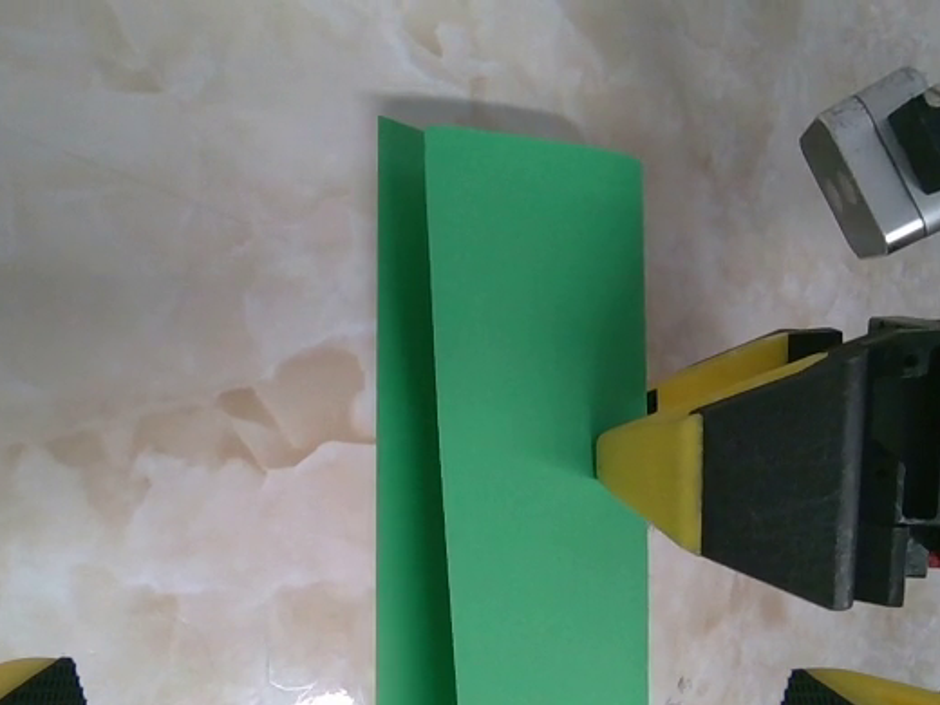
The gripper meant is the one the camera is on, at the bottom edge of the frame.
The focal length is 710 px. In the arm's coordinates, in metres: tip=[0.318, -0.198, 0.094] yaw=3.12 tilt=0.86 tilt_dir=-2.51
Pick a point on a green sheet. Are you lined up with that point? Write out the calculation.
Green sheet: pixel (512, 564)
Where the gripper would land if it went straight down: (178, 604)
Offset right in the picture: about 0.086 m
Offset up in the picture: about 0.003 m
Picture right, in the arm's axes = (cos(yaw), sin(yaw)) = (cos(3.12), sin(3.12)) = (-1.000, 0.022)
Picture up, in the arm's axes = (-sin(yaw), cos(yaw)) = (-0.022, -1.000)
Move = offset right * picture right + offset up * picture up = 0.086 * (-1.000, 0.022) + 0.003 * (-0.022, -1.000) = (-0.086, -0.001) m
Goal = tip + move = (0.318, -0.198) + (-0.086, -0.001) = (0.232, -0.199) m
Distance to move = sqrt((-0.086)^2 + (-0.001)^2) = 0.086 m
Lined up (within 0.02 m)? 0.086 >= 0.02, so no
